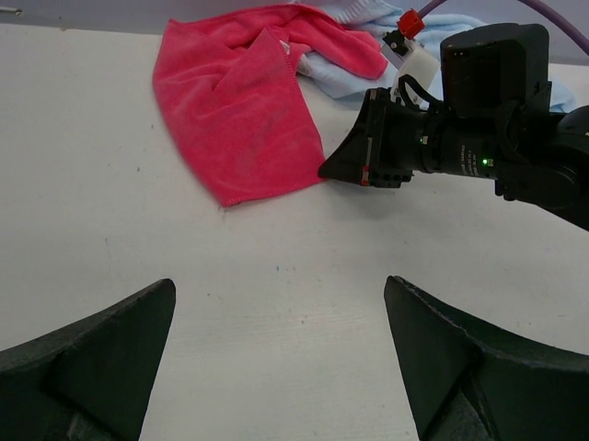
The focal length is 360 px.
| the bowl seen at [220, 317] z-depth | not visible |
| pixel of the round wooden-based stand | not in view |
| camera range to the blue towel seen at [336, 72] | 20 inches |
